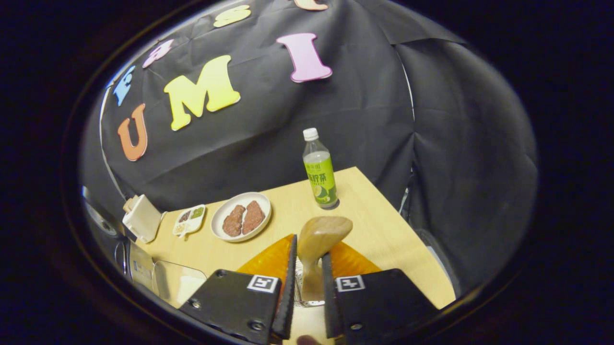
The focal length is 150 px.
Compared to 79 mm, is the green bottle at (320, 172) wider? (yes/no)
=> No.
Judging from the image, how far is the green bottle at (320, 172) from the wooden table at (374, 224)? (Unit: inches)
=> 7.0 in.
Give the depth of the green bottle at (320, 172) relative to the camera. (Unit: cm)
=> 33.4 cm.
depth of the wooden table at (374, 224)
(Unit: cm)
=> 30.0 cm.
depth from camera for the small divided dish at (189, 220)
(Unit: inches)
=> 17.0 in.
